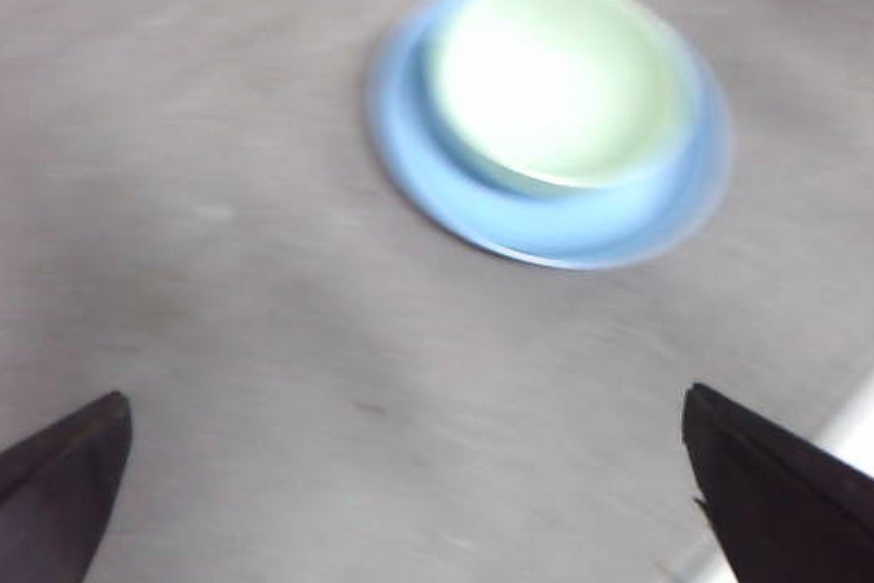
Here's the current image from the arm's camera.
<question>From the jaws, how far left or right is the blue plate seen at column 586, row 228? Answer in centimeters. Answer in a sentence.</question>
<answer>The side-to-side move that centers the gripper on the blue plate seen at column 586, row 228 is 9.7 cm right.</answer>
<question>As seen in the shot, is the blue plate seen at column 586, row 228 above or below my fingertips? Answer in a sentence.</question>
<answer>The blue plate seen at column 586, row 228 appears above the fingertips in the shot.</answer>
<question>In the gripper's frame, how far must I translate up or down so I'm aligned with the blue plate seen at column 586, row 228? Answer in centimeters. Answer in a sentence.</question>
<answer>The up/down offset of the blue plate seen at column 586, row 228 from the tool axis, in the gripper frame, is 7.3 cm down.</answer>
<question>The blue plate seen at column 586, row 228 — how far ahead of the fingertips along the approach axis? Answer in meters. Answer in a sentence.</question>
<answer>In the gripper's forward direction, the gap from the tips to the blue plate seen at column 586, row 228 measures 0.284 m.</answer>
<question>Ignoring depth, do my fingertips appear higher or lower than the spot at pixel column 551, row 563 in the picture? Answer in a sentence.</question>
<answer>In the picture, the fingertips appear higher than the spot at pixel column 551, row 563.</answer>
